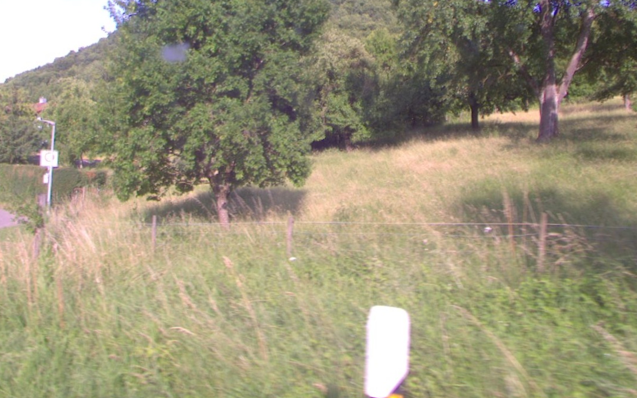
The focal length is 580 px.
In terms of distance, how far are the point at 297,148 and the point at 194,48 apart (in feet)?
13.6

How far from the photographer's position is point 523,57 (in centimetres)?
2721

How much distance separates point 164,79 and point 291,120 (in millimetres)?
4290

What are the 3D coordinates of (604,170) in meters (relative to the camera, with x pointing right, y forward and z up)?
(8.04, 16.38, 0.79)

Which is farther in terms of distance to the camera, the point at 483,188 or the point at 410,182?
the point at 410,182

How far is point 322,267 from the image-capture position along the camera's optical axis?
7.57 metres

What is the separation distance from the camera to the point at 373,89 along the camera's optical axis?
117 feet

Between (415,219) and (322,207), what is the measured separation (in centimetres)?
677

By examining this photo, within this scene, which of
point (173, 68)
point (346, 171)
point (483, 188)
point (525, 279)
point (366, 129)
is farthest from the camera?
point (366, 129)

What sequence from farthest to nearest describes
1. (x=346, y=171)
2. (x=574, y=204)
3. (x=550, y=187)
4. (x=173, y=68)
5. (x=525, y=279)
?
1. (x=346, y=171)
2. (x=550, y=187)
3. (x=574, y=204)
4. (x=173, y=68)
5. (x=525, y=279)

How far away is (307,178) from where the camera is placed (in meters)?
13.6

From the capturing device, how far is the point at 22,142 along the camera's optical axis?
154ft

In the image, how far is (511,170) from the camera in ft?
60.4

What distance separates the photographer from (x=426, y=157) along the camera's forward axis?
2739 centimetres

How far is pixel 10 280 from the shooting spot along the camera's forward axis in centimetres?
643

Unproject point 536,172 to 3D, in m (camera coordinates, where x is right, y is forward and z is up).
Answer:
(6.66, 17.81, 0.79)

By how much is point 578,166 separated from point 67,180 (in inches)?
990

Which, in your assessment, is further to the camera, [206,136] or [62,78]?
[62,78]

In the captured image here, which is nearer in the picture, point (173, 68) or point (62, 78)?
point (173, 68)

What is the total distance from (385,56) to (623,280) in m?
44.2

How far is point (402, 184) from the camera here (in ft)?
69.7

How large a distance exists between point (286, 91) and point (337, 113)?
21.3 m

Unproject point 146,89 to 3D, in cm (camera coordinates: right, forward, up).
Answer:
(-392, 1316, 243)
